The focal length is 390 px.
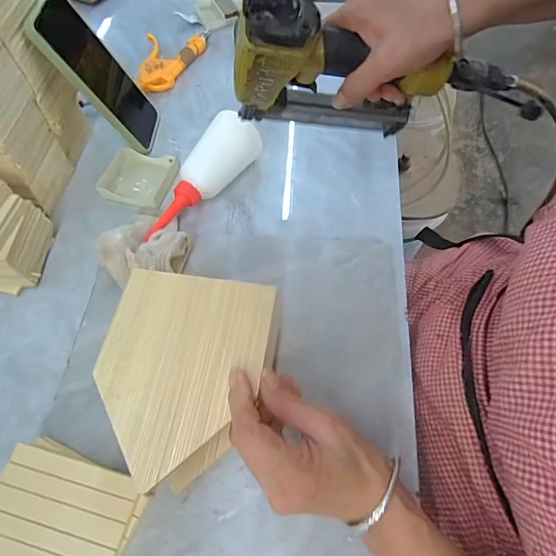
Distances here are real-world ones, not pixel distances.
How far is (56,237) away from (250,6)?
0.325m

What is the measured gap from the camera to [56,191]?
45.1 centimetres

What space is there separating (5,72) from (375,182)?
0.398 m

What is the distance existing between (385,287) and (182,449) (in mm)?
244

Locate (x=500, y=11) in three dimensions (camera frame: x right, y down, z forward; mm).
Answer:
(158, -189, 273)

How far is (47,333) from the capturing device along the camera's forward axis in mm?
386

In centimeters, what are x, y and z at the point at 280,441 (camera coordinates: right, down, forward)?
(0.1, 9.8, 23.1)

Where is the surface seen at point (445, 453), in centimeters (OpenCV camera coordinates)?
(14.0, 14.7, 32.3)

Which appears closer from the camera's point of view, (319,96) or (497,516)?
(497,516)

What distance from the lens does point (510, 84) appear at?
34.3 cm

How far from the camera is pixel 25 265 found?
384mm

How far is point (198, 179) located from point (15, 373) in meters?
0.264

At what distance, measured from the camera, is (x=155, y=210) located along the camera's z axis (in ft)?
1.469

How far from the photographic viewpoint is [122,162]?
18.86 inches

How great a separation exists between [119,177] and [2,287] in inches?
7.00

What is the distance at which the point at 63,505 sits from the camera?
11.34 inches

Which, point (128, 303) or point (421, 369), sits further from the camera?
point (421, 369)

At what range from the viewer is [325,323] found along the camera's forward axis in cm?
37.4

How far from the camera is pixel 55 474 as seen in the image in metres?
0.297

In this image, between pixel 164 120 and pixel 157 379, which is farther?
pixel 164 120

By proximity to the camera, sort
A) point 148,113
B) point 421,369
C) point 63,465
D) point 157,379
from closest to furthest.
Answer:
point 157,379 → point 63,465 → point 421,369 → point 148,113

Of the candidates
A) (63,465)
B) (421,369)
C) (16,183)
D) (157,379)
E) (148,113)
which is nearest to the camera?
(157,379)

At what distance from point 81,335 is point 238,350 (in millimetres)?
192
